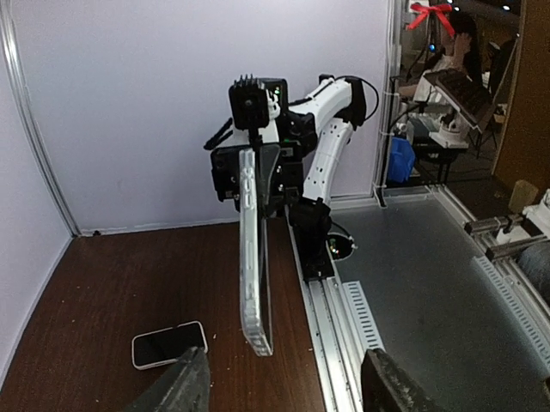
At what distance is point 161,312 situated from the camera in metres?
0.561

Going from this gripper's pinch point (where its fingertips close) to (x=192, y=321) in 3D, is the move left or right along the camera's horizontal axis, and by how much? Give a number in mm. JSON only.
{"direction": "left", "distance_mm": 185}

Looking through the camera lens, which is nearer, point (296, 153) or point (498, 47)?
point (296, 153)

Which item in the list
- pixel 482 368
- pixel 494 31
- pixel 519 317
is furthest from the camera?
pixel 494 31

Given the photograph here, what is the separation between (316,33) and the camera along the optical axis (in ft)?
1.952

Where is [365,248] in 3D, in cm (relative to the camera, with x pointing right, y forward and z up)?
(20.5, 69.5, -8.3)

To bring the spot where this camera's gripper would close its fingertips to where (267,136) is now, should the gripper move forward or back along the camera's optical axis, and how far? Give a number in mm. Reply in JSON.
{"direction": "forward", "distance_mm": 215}

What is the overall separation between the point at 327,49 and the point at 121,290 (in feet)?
2.525

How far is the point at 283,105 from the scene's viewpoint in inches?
14.24

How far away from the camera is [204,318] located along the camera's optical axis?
55.1 cm

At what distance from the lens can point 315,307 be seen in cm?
56.4

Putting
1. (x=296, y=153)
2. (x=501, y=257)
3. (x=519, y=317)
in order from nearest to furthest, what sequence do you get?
1. (x=296, y=153)
2. (x=519, y=317)
3. (x=501, y=257)

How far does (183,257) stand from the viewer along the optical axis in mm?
705

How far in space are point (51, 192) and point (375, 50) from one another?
103.4cm

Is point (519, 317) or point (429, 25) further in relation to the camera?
point (519, 317)

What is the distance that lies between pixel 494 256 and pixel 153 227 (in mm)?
967

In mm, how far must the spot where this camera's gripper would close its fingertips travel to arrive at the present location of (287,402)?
403

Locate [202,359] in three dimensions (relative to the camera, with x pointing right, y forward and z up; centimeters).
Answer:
(-2.7, 8.7, -4.9)

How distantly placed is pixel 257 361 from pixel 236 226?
1.345 ft

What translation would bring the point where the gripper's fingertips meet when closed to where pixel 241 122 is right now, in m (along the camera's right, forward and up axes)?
(-0.043, 0.183, 0.145)

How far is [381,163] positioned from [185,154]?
558 mm

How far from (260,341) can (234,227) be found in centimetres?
66.2

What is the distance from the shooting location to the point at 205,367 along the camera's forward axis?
92 millimetres

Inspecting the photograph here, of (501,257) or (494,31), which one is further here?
(494,31)

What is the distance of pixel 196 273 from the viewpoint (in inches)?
25.87

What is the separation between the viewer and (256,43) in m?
0.600

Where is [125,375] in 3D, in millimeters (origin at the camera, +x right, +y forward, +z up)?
(-297, 435, -304)
